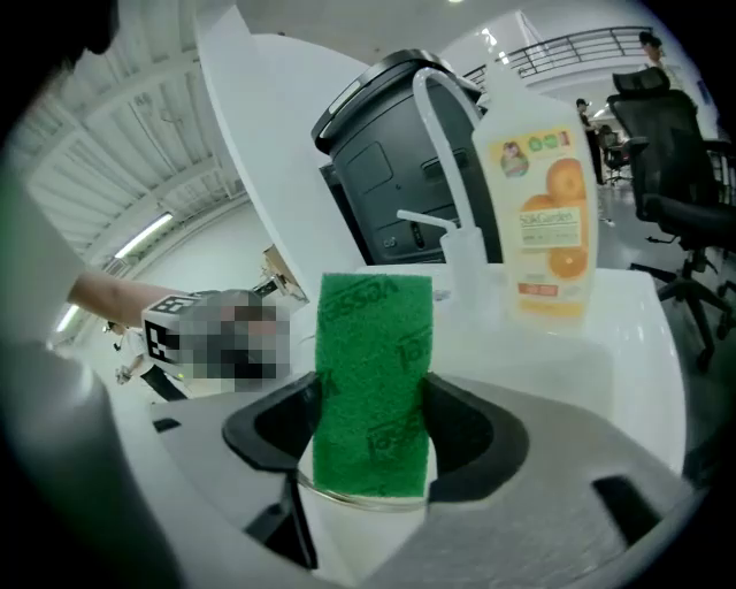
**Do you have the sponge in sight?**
Yes

